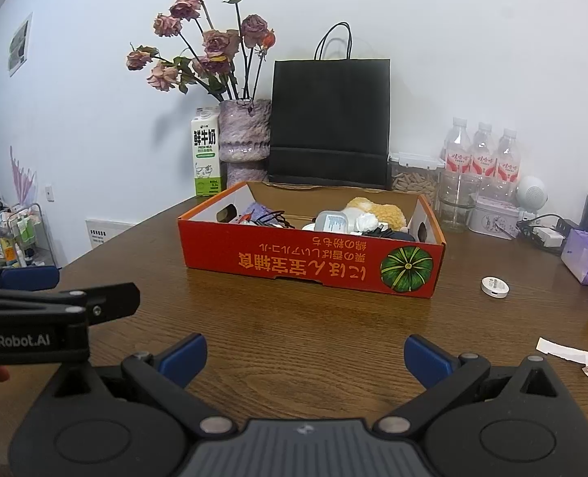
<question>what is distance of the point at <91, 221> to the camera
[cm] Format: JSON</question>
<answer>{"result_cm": 115.5}</answer>
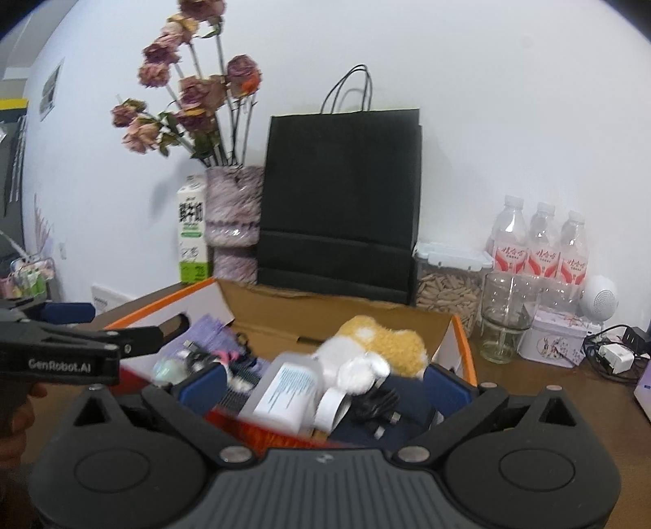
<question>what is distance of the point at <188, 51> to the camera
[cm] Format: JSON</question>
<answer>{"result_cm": 54.7}</answer>
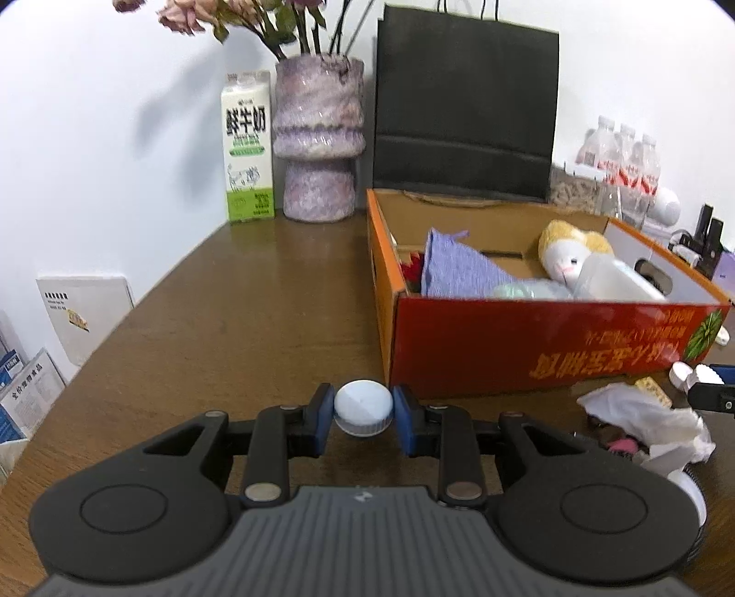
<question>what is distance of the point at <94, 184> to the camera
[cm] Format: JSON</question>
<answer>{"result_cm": 55.5}</answer>
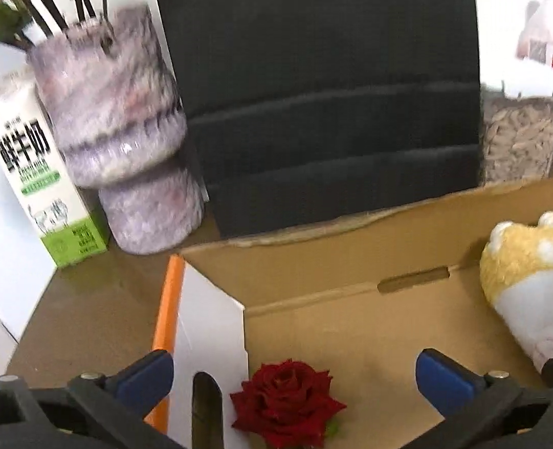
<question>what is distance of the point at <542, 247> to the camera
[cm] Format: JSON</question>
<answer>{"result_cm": 20.2}</answer>
